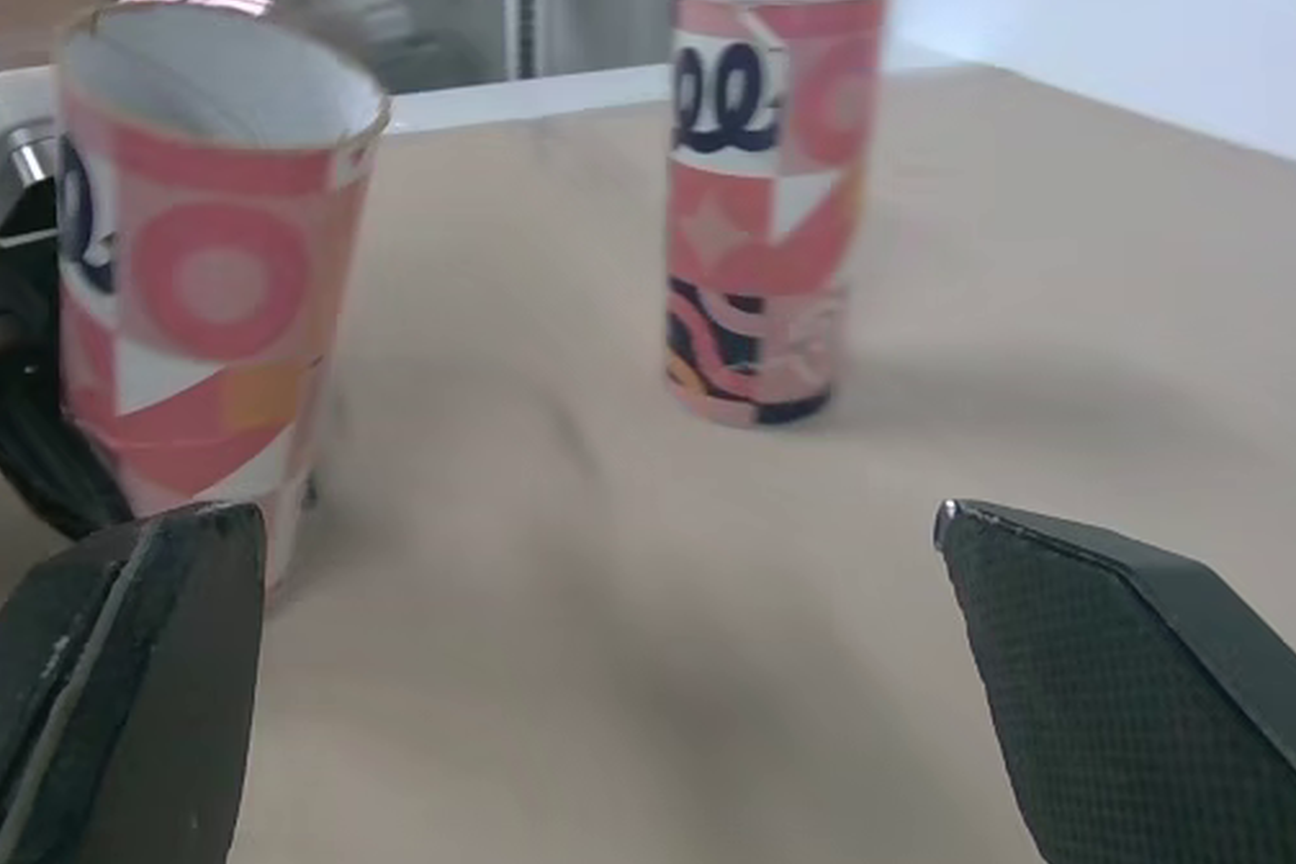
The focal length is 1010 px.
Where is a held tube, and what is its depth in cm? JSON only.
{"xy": [207, 312], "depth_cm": 22.3}
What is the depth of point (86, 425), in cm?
25.6
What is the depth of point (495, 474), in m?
0.342
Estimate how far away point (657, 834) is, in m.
0.222
